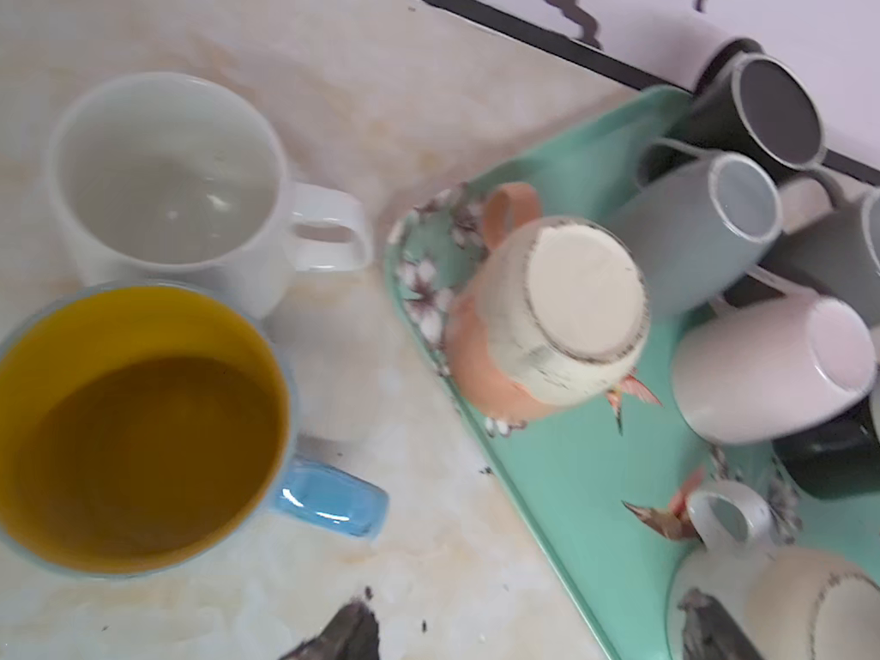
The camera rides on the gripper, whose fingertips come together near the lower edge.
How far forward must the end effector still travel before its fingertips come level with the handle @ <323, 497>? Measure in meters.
0.088 m in the pointing direction.
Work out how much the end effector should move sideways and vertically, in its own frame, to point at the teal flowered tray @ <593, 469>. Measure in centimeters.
Move the gripper 4.5 cm to the right and 15.1 cm down.
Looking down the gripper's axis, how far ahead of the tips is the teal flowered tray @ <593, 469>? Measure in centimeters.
It's 21.2 cm.
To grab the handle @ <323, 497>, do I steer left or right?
I'd say left.
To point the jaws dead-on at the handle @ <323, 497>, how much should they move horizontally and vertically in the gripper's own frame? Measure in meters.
The sideways and vertical offset from the gripper's axis to the handle @ <323, 497> is 0.067 m to the left and 0.054 m down.
